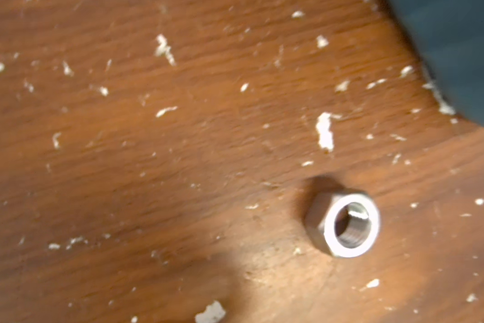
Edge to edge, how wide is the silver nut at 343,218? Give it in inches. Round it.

Roughly 1 inch

